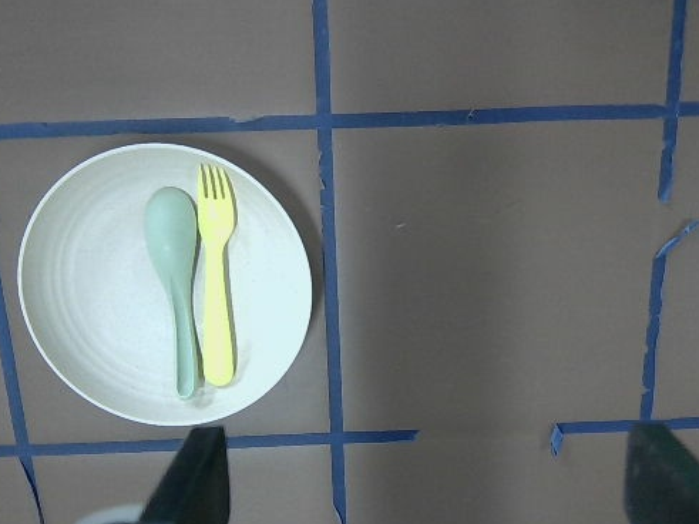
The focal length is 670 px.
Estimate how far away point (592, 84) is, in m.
0.449
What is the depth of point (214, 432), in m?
0.139
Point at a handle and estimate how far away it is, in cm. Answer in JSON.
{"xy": [218, 352], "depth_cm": 47.5}
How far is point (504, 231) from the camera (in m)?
0.473
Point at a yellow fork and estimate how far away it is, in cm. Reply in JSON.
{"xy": [215, 190], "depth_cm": 44.6}
